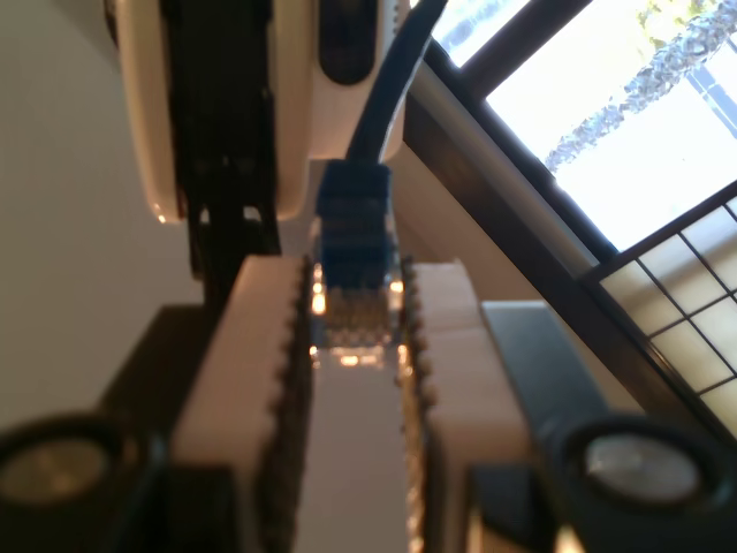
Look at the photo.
> How far is the spot at (485, 495) from me, looking through this camera? (Unit: millimeters) A rough figure will do.
72
> Can you tell how far the spot at (503, 508) is from the camera? (Unit: millimeters) A rough figure will do.
73
> Give the depth of the spot at (639, 510) relative to the camera. (Unit: millimeters) A rough figure will do.
69
> distance from camera to the spot at (622, 500)? (Unit: millimeters) A rough figure will do.
70
> What distance separates the spot at (106, 499) from the camera? (Unit: millimeters) A rough figure will do.
71
> How far is the spot at (222, 509) from me, looking through this camera? (Unit: millimeters) A rough figure will do.
71
